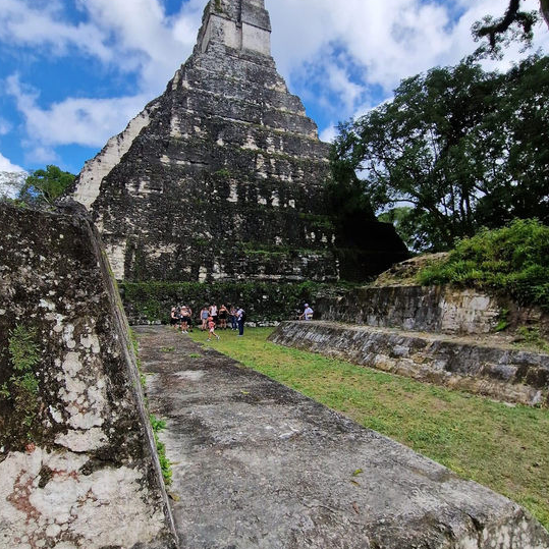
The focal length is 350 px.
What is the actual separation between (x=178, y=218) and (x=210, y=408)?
1306 centimetres

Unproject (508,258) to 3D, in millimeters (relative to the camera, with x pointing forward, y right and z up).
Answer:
(5878, 3859, 274)

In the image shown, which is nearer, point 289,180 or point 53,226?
point 53,226

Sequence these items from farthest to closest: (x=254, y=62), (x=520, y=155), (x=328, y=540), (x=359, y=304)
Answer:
1. (x=254, y=62)
2. (x=520, y=155)
3. (x=359, y=304)
4. (x=328, y=540)

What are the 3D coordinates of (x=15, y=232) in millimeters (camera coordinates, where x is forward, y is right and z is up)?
(1161, -852, 139)

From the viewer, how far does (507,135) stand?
13.4 meters

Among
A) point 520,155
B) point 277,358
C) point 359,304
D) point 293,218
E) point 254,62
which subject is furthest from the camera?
point 254,62

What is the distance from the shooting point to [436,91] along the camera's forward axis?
15.1 metres

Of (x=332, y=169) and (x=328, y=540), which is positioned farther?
(x=332, y=169)

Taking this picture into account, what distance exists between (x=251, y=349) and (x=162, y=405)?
564cm

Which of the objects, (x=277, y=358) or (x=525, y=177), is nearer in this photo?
(x=277, y=358)

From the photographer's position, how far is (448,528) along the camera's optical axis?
1.18 metres

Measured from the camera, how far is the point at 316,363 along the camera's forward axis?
639 centimetres

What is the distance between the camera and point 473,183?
1387 cm

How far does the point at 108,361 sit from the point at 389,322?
703 centimetres

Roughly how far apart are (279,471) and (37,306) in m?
1.12

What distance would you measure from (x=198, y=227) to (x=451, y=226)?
11.3m

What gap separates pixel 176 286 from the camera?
13.4 meters

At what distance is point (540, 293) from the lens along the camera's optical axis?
496 centimetres

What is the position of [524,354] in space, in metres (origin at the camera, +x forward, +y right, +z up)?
(4.09, 2.85, -0.92)

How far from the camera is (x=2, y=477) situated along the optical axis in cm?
92

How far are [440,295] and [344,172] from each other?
11.9 metres

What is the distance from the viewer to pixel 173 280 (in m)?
13.8
